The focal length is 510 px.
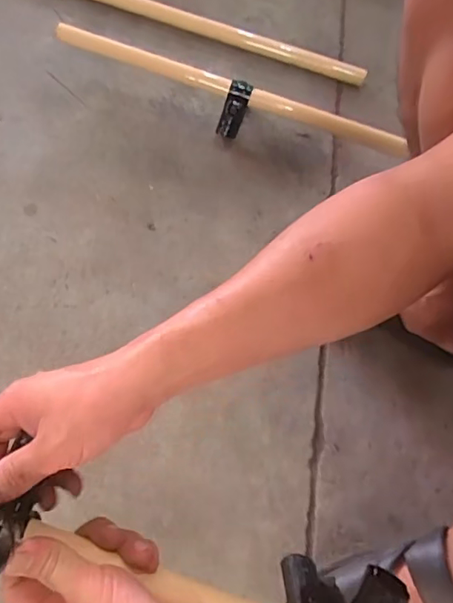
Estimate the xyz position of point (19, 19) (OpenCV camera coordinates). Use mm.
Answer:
(-352, -480, 781)

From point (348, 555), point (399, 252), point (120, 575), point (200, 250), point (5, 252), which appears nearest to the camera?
point (120, 575)

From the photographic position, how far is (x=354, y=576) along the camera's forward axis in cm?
54.9

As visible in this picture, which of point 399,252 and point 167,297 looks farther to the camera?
point 167,297

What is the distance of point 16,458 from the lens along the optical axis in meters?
0.330

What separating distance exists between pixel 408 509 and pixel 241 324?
37.8cm

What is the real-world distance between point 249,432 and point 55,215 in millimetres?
373

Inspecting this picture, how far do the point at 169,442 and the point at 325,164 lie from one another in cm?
47.0

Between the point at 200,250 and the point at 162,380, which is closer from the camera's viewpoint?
the point at 162,380

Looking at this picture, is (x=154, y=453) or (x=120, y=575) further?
(x=154, y=453)

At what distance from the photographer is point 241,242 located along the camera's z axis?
2.343 ft

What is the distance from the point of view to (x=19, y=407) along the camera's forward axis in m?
0.333

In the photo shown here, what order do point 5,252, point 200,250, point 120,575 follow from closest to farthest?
point 120,575, point 5,252, point 200,250

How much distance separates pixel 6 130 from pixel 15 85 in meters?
0.085

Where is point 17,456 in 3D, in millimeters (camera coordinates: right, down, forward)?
(-138, 100, 330)

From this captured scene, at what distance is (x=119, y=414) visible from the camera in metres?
0.338

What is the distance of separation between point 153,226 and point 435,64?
40.3 centimetres

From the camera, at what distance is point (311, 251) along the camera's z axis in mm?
363

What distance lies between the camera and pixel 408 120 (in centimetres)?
45.9

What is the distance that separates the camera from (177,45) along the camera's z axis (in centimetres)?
80.4

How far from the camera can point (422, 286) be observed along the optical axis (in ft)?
1.267

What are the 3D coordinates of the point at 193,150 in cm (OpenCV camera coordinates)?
(-5.4, -23.2, 75.0)

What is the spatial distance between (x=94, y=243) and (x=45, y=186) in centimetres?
11.3
